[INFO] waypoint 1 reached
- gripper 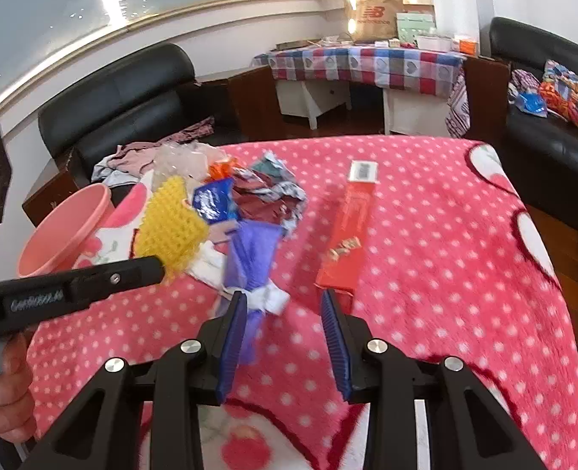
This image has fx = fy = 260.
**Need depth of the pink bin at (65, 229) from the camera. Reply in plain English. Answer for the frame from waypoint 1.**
Looking through the camera, the pink bin at (65, 229) is about 379 mm away.

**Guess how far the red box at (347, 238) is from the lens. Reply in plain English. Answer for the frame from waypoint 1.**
The distance between the lens and the red box at (347, 238) is 167 mm.

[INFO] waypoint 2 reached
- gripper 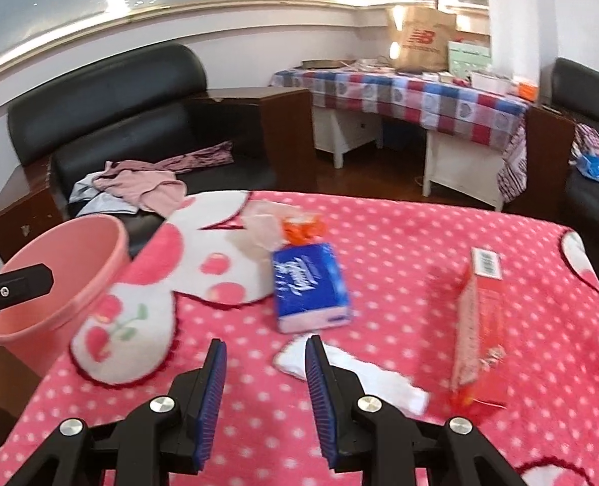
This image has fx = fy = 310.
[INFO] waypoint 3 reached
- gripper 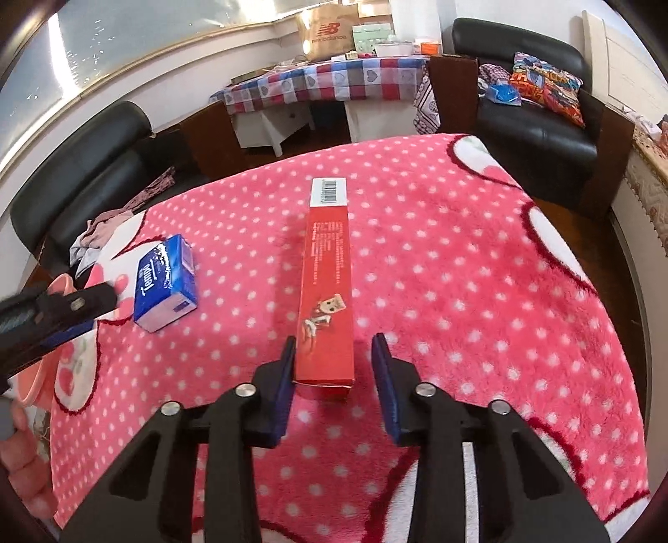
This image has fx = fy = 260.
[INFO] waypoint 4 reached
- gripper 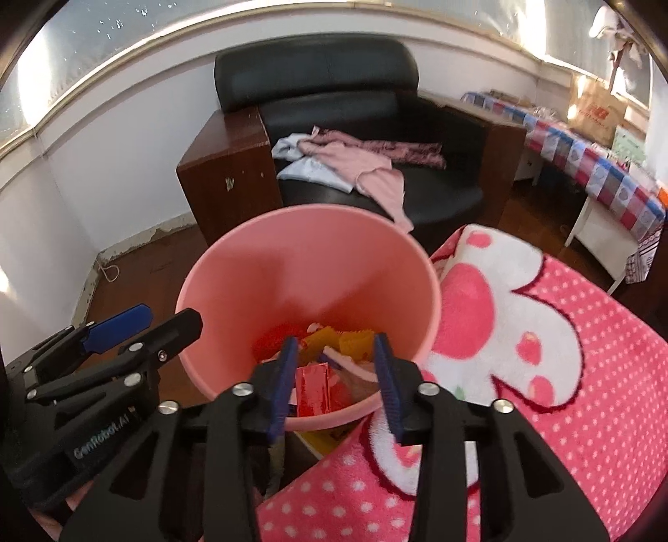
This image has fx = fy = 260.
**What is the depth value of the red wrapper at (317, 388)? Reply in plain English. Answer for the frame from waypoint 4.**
The camera is separated from the red wrapper at (317, 388) by 168 mm.

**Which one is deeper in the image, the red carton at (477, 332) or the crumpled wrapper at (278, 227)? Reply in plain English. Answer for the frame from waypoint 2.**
Of the crumpled wrapper at (278, 227) and the red carton at (477, 332), the one with the larger depth is the crumpled wrapper.

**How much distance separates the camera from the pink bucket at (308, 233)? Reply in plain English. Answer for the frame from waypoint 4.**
The z-distance from the camera to the pink bucket at (308, 233) is 289 mm.

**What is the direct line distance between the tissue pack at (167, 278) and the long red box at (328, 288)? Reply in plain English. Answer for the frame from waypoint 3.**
The actual distance between the tissue pack at (167, 278) and the long red box at (328, 288) is close to 130 mm.

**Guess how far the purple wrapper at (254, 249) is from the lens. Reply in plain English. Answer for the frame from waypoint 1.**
The camera's distance to the purple wrapper at (254, 249) comes out to 176 mm.

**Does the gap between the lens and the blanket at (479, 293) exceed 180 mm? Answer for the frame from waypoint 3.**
no

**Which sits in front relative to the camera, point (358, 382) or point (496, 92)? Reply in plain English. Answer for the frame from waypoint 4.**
Checking point (358, 382) against point (496, 92), the one with less depth is point (358, 382).

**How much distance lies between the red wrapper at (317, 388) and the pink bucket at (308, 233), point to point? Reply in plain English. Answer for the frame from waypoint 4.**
The pink bucket at (308, 233) lies at a distance from the red wrapper at (317, 388) of about 176 mm.

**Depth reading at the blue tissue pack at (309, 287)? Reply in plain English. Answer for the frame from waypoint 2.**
Seen from the camera, the blue tissue pack at (309, 287) lies at a depth of 227 mm.

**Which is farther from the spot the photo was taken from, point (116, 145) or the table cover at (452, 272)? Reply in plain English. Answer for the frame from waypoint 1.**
Seen from the camera, of point (116, 145) and the table cover at (452, 272) the further one is point (116, 145).

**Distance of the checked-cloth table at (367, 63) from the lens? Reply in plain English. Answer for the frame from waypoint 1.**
The scene depth at the checked-cloth table at (367, 63) is 998 mm.

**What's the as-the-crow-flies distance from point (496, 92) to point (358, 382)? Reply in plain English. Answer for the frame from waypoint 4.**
distance from point (496, 92) to point (358, 382) is roughly 1773 mm

